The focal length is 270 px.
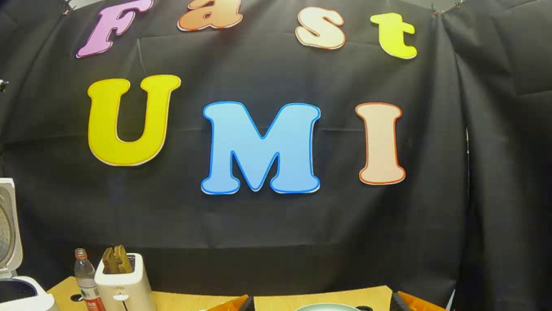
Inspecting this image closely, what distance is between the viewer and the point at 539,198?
18.29 inches

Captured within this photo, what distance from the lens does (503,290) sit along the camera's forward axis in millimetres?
476

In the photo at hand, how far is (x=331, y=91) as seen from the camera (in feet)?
2.703

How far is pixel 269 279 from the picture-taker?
2.354 ft

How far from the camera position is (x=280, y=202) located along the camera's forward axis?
29.88 inches

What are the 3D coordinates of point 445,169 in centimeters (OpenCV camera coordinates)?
(58.7, 3.8, 77.6)

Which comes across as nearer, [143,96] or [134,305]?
[134,305]

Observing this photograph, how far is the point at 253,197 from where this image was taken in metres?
0.753

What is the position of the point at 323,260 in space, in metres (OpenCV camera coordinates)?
(0.141, 0.370, 0.743)

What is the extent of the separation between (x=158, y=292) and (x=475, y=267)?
1.083m

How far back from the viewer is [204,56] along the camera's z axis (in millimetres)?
787

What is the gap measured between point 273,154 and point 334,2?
759 mm

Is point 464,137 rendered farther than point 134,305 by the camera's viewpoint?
Yes

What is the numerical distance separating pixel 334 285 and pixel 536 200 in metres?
0.732

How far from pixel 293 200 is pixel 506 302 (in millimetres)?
815

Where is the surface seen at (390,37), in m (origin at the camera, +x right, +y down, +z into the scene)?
(0.429, -0.562, 0.886)

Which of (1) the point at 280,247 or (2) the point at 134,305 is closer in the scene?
(2) the point at 134,305

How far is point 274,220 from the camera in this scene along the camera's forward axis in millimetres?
749

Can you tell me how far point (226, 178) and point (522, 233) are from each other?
0.941m

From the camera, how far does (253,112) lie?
78.6cm

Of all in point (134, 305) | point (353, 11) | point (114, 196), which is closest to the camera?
point (134, 305)

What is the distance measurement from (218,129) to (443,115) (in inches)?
30.93

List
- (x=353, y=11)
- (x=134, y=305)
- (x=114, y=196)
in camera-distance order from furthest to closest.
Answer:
(x=353, y=11) → (x=114, y=196) → (x=134, y=305)
